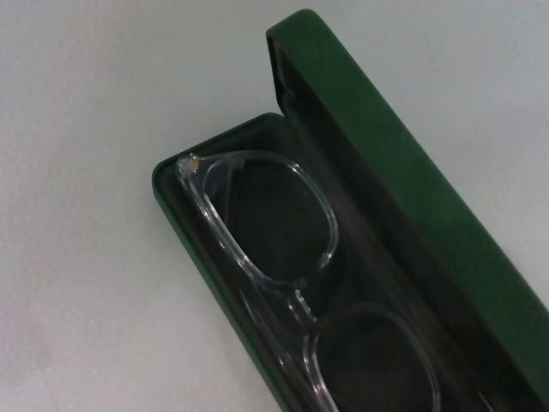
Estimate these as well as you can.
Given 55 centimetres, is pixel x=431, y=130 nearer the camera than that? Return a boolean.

true

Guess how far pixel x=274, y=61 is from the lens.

18 centimetres

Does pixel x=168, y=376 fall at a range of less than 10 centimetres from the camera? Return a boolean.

false

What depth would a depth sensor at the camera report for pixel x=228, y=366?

20 centimetres

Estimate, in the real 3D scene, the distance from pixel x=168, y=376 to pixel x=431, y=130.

16 centimetres

